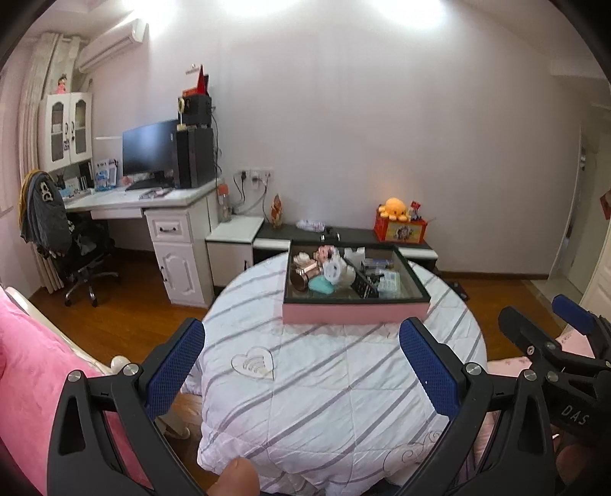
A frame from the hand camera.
depth of the copper cup located at (x=306, y=276)
[centimeters]
Answer:
About 48.6 cm
Does the monitor located at (x=151, y=151) or the pink-sided tray located at (x=355, y=314) sit farther from the camera?
Answer:
The monitor
Which is at a greater distance from the camera, the orange plush located at (x=397, y=209) or the white desk located at (x=153, y=202)?
Answer:
The orange plush
Would the white striped quilt located at (x=325, y=382) be more than 60 cm from the camera in this shot?
Answer:
No
Figure out whether point (x=273, y=67) or point (x=152, y=290) is nearer the camera.
Answer:
Point (x=273, y=67)
Roughly how far is the orange plush located at (x=397, y=209) from the copper cup located at (x=306, y=276) in the actual scene, in centimeters?
Answer:
About 114.8 cm
hey which is further back, point (x=393, y=402) or point (x=146, y=162)
Answer:
Point (x=146, y=162)
